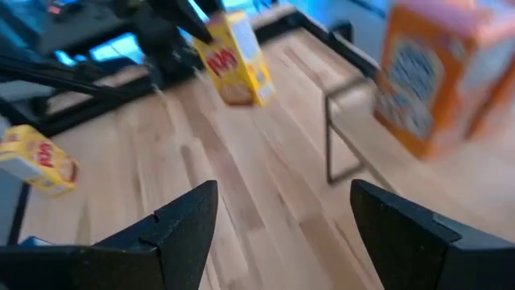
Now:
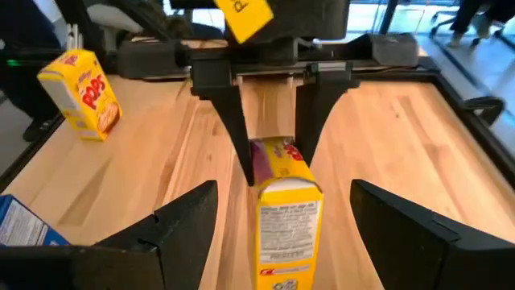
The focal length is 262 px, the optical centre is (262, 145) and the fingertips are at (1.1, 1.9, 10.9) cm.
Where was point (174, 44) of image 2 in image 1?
[93, 88]
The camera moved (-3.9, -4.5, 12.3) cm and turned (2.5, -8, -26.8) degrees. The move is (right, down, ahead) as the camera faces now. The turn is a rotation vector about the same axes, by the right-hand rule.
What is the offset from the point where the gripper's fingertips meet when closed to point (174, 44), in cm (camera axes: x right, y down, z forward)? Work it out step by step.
Same point in image 1: (93, 88)
Lens distortion: small
With the camera's turn undone = (93, 88) rotated by (-2.5, 8, 26.8) degrees = (178, 46)
Parallax in x = 178 - 174 = 4 px, too small to triangulate
Depth ≈ 14.6 cm
Right of the camera = (x - centre x) · depth / focal length = (174 - 262) · 14.6 / 262 = -4.9 cm
Down from the camera = (y - centre y) · depth / focal length = (44 - 145) · 14.6 / 262 = -5.6 cm
Offset = (right, down, depth) - fingertips = (-4.9, -5.6, 14.6) - (1.1, 1.9, 10.9) = (-6.0, -7.5, 3.7) cm
Would closing now pinch that exact spot? no
